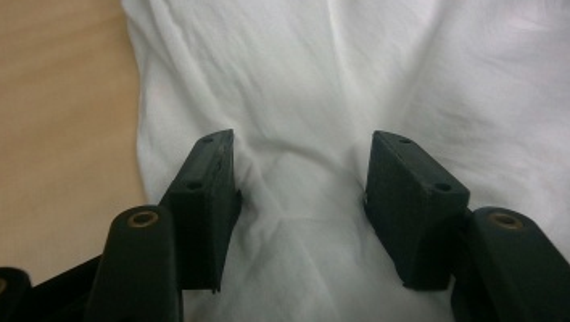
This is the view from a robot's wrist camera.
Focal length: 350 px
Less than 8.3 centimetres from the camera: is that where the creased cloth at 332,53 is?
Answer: no
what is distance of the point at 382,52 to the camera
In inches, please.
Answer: I'd say 5.5 inches.
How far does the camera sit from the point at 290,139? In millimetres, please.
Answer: Roughly 112 millimetres.
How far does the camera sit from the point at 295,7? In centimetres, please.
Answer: 15.0 centimetres, roughly.
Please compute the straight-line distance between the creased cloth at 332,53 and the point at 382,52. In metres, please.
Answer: approx 0.021 metres
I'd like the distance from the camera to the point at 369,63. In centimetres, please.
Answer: About 13.5 centimetres from the camera.
